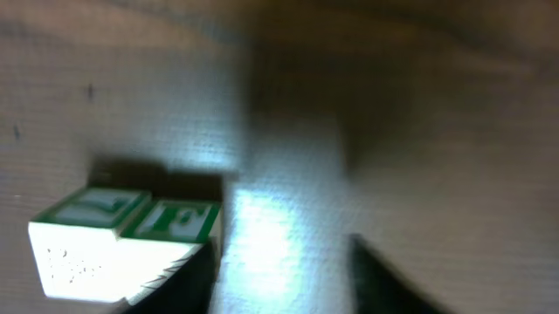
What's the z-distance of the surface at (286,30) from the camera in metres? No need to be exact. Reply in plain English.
Its depth is about 0.10m.
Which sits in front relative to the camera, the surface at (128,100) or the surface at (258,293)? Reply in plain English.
The closer one is the surface at (128,100).
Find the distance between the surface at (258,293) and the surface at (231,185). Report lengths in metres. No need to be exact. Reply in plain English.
Looks like 0.06m.
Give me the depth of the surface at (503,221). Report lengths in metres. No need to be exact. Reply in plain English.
It's 0.12m away.
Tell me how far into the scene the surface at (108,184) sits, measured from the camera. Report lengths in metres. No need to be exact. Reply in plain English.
Somewhere near 0.12m.
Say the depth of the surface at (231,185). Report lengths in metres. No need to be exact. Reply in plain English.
Around 0.12m.
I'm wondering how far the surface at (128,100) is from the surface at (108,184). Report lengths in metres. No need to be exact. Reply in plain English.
Straight line: 0.04m.
